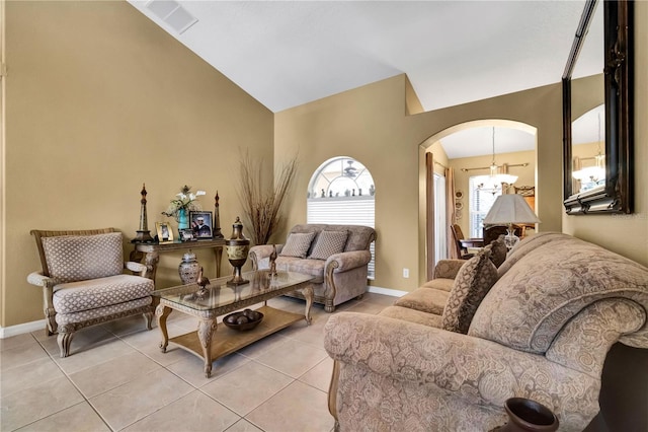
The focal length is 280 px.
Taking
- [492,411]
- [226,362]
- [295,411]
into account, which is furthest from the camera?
[226,362]

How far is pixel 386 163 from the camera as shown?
398 cm

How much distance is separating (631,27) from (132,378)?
3237 mm

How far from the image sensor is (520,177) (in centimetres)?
587

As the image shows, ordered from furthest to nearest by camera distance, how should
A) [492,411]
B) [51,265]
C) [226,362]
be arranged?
1. [51,265]
2. [226,362]
3. [492,411]

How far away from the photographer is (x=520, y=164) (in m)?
5.85

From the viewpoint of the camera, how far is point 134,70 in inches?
137

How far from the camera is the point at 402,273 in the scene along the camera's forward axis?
3.81m

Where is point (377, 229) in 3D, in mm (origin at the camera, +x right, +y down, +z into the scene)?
(784, 202, 4070)

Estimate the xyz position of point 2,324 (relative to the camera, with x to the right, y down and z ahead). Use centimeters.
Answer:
(-300, 101, 257)

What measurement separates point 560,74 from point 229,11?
397 centimetres

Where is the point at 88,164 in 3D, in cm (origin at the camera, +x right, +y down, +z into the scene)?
(-263, -57, 309)

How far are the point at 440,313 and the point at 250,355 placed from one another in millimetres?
1501

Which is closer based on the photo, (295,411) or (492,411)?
(492,411)

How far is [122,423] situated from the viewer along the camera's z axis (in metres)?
1.49

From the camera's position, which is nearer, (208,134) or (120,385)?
(120,385)

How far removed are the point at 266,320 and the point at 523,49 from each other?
395cm

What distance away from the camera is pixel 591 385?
0.78 metres

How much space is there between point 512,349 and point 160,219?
13.1ft

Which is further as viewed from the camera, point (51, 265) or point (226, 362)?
point (51, 265)

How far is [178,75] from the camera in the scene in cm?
392

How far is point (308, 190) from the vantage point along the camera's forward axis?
481cm

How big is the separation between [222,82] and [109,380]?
13.7 ft
